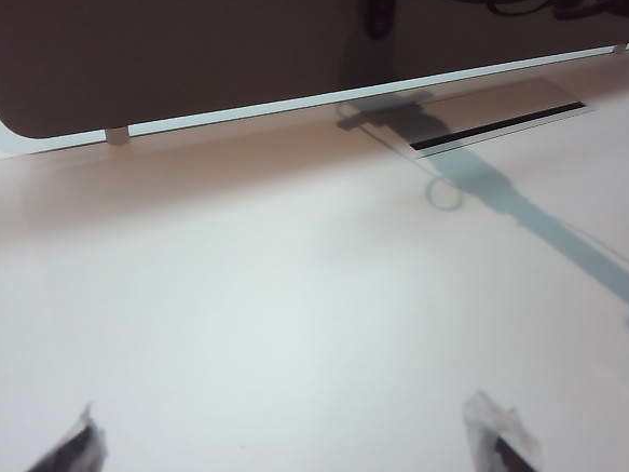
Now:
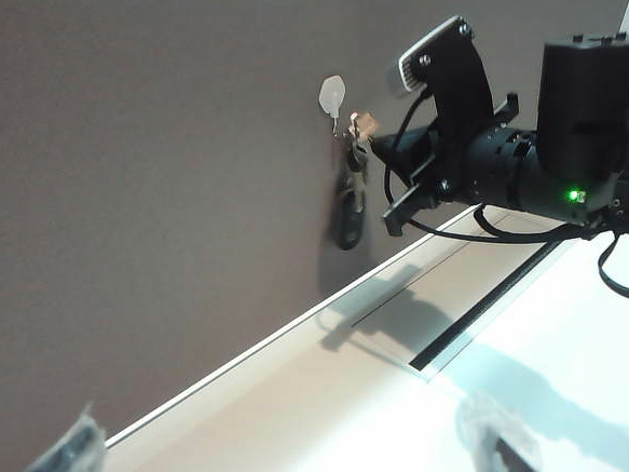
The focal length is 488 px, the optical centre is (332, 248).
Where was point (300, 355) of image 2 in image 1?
[316, 125]
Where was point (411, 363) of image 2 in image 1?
[403, 147]
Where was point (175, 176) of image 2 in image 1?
out of view
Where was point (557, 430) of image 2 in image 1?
[503, 208]
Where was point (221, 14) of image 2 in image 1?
out of view
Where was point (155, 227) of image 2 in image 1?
out of view
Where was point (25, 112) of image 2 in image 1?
out of view
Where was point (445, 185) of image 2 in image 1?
out of view
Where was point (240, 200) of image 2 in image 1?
out of view
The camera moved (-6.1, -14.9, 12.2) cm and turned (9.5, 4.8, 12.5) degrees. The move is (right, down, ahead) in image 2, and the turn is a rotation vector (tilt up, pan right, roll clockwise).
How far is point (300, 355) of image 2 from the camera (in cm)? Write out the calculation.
In image 1: (316, 125)
Lens distortion: small
With the camera's turn undone = (316, 125) rotated by (-9.5, -4.8, -12.5) degrees = (259, 218)
Parallax in y = 218 − 355 = -137 px
Pixels from centre = 218 − 248 = -30 px
Depth = (focal length × move down − pixels from centre × move ahead) / parallax = (488 × (-14.9) − (-30) × 12.2) / (-137) = (-7271.2 − (-366)) / (-137) = -6905.2 / (-137) = 50.4 cm
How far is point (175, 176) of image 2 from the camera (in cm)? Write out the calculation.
In image 1: out of view, so can't triangulate
Depth by eye ≈ 34.5 cm
